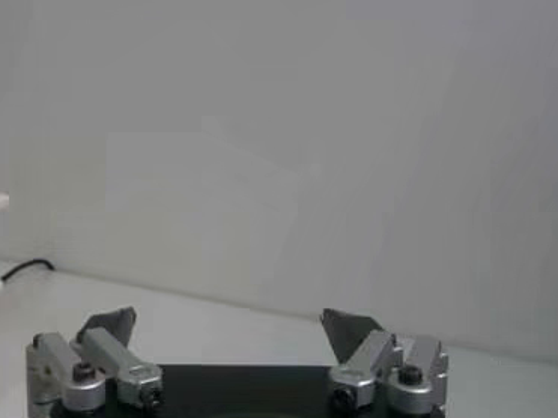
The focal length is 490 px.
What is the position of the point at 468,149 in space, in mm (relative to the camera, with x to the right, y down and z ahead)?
(190, -61, 533)

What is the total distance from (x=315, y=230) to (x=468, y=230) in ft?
0.53

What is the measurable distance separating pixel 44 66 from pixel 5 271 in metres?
0.28

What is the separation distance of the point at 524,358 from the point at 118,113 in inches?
21.24

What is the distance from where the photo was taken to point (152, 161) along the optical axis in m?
0.58

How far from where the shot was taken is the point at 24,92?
585 millimetres

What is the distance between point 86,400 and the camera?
0.433 feet

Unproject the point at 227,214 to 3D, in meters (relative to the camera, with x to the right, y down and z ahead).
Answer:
(-0.063, 0.006, 0.587)

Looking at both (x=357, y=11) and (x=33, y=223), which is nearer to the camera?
(x=357, y=11)

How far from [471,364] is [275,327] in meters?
0.21

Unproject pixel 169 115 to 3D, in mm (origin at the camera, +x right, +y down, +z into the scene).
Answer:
(-130, -110, 565)

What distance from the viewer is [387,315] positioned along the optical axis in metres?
0.59

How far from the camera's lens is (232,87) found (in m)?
0.55

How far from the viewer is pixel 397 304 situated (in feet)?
1.93

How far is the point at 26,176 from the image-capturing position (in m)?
0.61

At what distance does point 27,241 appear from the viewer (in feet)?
2.10

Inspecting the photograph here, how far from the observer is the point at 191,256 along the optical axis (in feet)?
1.99

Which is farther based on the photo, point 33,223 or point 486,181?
point 33,223

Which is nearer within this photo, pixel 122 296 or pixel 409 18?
pixel 409 18

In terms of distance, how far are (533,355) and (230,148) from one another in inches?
15.90

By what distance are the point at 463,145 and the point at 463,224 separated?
85 mm
